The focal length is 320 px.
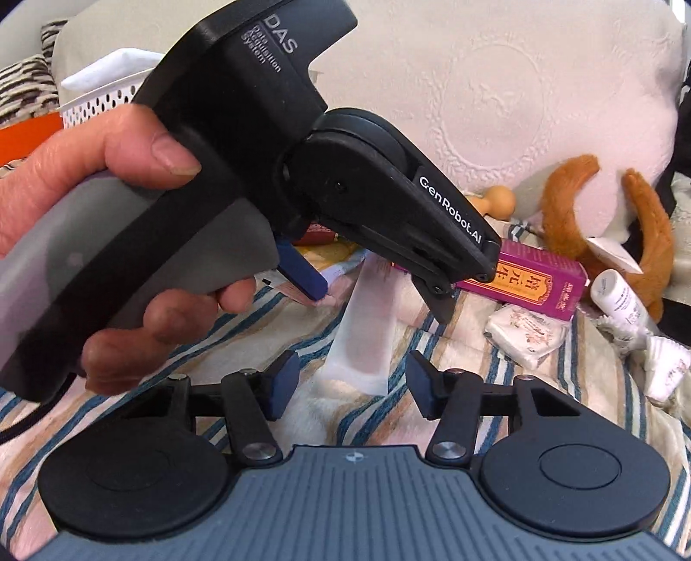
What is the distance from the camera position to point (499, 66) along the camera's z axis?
304 millimetres

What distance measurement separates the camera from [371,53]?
36.4cm

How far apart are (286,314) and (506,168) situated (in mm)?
322

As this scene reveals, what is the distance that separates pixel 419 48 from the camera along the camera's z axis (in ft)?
1.11

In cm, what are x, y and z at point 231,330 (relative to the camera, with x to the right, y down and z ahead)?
(-7.4, 3.2, 19.7)

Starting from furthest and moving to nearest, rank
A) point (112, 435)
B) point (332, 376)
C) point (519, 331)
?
point (519, 331) → point (332, 376) → point (112, 435)

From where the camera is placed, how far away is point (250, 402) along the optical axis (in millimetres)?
75

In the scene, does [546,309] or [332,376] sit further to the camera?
[546,309]

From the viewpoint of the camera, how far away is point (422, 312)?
248 mm

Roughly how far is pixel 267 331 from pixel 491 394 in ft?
0.50

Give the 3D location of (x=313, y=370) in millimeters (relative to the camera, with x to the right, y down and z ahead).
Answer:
(-18, 50, 174)

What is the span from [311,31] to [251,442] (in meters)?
0.12

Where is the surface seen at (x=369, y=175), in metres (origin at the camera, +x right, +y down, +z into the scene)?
(0.007, -0.032, 0.095)

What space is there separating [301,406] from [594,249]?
0.28 meters

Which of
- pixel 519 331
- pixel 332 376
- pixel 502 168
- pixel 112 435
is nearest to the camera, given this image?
pixel 112 435

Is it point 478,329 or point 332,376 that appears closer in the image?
point 332,376

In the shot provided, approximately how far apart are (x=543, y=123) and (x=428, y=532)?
427 millimetres

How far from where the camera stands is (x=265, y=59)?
7.6 centimetres

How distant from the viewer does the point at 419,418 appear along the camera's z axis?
153 millimetres

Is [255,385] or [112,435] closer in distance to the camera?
[112,435]

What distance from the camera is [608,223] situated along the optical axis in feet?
1.00

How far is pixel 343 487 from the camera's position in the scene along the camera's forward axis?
0.05 m

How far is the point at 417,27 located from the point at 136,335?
0.46 metres
